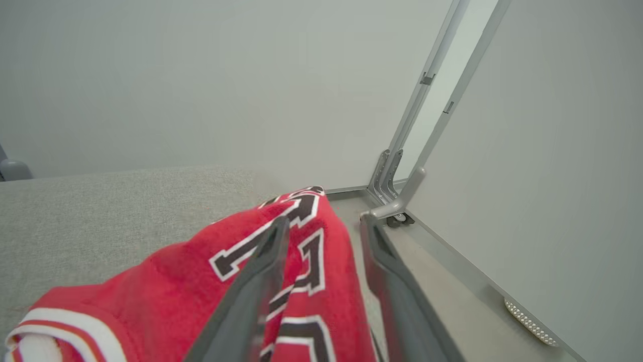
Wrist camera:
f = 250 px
Operator: Judge whether the caster at x=400, y=218 lies more than 200 cm away from the camera.
Robot: no
Operator: How much more depth does the spot at x=386, y=156 have than the spot at x=84, y=112? In centimeters, please. No need to be exact. Answer in a sentence.
Robot: The additional distance from the camera to the spot at x=386, y=156, beyond the spot at x=84, y=112, is 46 cm.
Operator: Which is closest to the camera between the spot at x=125, y=252 and the spot at x=516, y=324? Answer in a sentence.
Robot: Between the spot at x=516, y=324 and the spot at x=125, y=252, the nearer to the camera turns out to be the spot at x=125, y=252.
